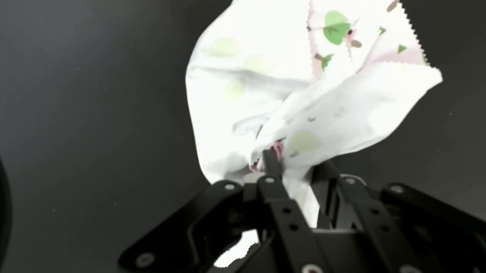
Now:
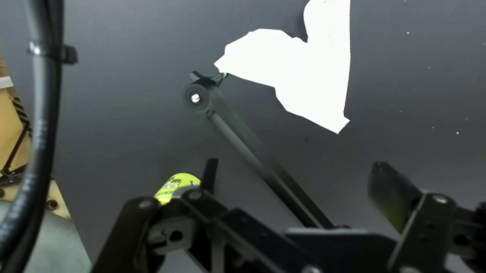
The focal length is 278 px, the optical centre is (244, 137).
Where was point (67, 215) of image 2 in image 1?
out of view
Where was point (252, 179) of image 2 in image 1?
out of view
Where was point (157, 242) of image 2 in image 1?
on the gripper
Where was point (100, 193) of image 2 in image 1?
out of view
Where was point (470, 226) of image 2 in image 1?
on the gripper
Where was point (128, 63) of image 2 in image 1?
out of view
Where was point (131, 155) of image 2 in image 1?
out of view
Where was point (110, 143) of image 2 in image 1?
out of view
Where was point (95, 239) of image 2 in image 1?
out of view
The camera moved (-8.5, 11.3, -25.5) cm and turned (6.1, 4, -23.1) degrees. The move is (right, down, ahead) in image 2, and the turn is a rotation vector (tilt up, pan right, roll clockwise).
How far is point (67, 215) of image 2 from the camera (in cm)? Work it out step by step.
Same point in image 1: out of view, so can't triangulate
Depth ~ 174.2 cm
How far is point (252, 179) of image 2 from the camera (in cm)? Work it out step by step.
Same point in image 1: out of view, so can't triangulate
Depth ~ 52.7 cm
